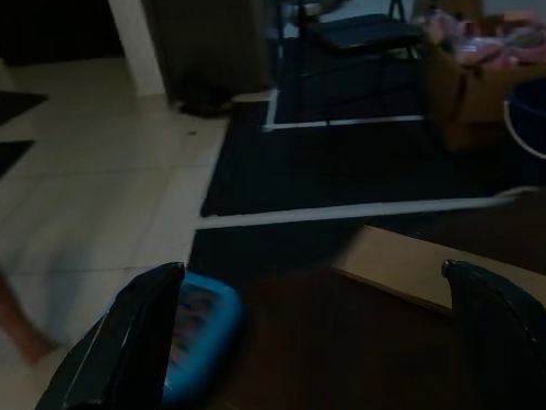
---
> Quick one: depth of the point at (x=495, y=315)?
about 8.7 centimetres
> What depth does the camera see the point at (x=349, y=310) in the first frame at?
about 22.9 centimetres
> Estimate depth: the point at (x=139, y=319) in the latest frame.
about 8.2 centimetres
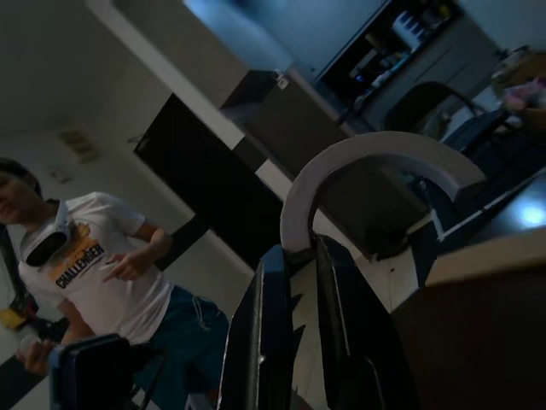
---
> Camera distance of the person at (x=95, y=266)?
about 111.1 centimetres
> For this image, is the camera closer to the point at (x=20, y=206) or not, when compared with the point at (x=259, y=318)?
no
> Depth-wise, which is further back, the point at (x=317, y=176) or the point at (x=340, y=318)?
the point at (x=317, y=176)
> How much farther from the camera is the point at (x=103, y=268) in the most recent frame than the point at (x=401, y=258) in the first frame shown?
86.5 centimetres
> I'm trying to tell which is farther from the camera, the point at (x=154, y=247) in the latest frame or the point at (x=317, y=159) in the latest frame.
the point at (x=154, y=247) in the latest frame
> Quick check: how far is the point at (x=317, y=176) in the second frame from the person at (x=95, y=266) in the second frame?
about 117.1 centimetres
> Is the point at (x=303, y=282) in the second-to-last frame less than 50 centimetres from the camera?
yes
